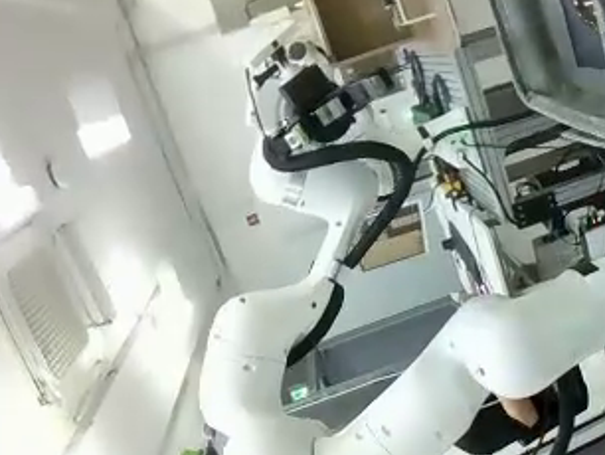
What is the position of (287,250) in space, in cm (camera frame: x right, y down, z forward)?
(-12.6, 18.6, 590.0)

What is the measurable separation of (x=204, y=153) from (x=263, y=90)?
16.285ft

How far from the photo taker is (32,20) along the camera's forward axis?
3.76m

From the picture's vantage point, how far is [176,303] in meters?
4.51

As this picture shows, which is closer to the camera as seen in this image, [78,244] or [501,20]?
[501,20]

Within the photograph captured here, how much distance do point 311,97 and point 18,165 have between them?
264.6 centimetres

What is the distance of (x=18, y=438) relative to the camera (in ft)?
7.74

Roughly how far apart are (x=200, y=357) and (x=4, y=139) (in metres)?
2.06

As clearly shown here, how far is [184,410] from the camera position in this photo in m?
3.92

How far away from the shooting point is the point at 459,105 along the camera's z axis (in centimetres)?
222.5

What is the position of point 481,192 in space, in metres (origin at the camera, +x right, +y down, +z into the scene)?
(0.559, -0.112, 2.188)

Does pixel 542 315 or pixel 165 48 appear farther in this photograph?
pixel 165 48

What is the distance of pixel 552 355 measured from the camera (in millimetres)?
762

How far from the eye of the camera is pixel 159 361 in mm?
3855

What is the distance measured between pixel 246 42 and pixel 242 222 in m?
1.47

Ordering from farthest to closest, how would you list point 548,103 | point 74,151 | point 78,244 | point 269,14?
point 269,14, point 74,151, point 78,244, point 548,103

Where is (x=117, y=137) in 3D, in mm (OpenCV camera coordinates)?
(-1226, -596, 4590)

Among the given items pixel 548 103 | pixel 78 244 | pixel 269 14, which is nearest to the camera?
pixel 548 103

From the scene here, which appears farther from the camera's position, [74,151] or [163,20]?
[163,20]

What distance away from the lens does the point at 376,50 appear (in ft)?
8.09

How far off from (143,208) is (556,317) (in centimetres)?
400.2

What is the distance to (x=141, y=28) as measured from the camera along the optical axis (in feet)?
18.59

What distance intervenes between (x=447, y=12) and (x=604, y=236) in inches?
37.87
